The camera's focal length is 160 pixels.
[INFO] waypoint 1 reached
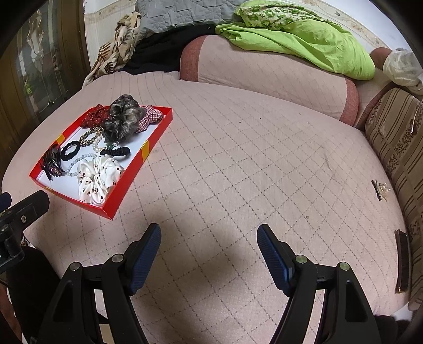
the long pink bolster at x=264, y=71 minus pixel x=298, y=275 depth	16 inches
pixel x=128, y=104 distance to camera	10 inches
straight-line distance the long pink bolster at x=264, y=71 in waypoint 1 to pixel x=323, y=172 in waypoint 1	17 inches
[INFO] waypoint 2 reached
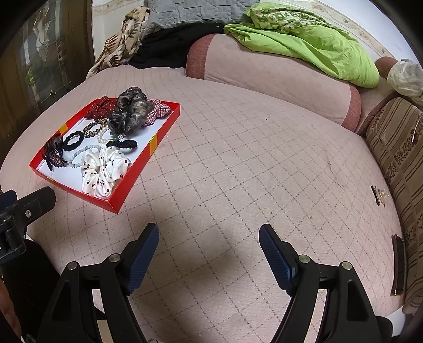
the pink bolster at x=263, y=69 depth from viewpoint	19 inches
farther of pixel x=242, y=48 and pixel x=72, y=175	pixel x=242, y=48
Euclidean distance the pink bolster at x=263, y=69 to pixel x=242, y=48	5 inches
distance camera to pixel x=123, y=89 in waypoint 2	17 inches
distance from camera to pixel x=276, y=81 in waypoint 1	19 inches
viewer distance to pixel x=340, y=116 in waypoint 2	19 inches
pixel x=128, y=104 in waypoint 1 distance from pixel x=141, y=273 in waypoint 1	12 inches
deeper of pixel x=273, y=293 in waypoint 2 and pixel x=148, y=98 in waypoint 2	pixel x=148, y=98 in waypoint 2
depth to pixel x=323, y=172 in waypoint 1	11 inches
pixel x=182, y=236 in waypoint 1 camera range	7 inches
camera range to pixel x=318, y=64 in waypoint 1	15 inches
